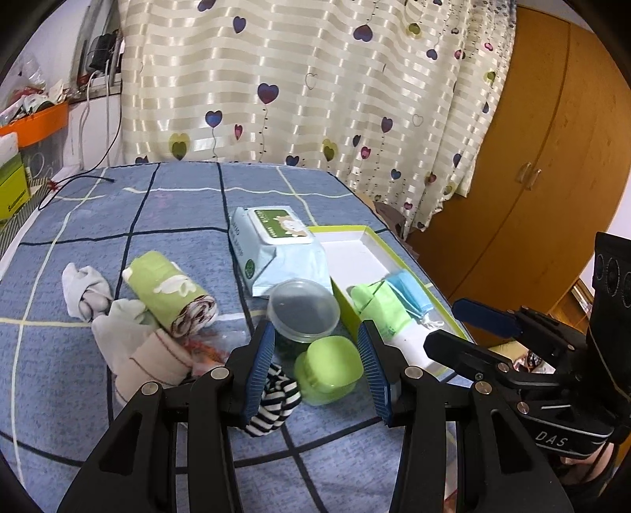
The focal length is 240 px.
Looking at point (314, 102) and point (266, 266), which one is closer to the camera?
point (266, 266)

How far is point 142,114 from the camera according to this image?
40.5 cm

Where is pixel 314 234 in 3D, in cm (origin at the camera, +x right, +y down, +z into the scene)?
(0.2, -4.9, 39.5)

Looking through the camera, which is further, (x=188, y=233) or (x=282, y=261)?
(x=188, y=233)

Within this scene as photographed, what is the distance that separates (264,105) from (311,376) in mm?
702

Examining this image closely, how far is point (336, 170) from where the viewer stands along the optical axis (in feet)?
2.593

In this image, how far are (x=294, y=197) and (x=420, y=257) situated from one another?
2.950ft

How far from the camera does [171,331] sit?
0.182 meters

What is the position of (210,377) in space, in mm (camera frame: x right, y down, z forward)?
(-37, 40, 74)

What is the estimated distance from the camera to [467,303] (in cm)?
15.5

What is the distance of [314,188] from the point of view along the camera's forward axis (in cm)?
59.7

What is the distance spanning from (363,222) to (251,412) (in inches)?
19.08

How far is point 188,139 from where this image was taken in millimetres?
505

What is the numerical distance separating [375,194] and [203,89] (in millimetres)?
801

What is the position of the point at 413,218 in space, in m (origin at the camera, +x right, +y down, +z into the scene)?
(0.475, -0.217, 1.069)

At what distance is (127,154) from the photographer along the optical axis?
437mm

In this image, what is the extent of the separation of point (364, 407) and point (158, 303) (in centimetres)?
23.0

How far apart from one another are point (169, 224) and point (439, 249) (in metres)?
1.125

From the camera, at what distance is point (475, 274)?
3.009 feet

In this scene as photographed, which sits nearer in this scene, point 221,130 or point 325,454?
point 325,454

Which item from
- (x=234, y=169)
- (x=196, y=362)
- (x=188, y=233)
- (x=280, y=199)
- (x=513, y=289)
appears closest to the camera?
(x=196, y=362)

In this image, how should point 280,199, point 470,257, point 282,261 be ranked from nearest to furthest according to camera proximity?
point 282,261
point 280,199
point 470,257

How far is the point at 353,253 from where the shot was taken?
1.385ft
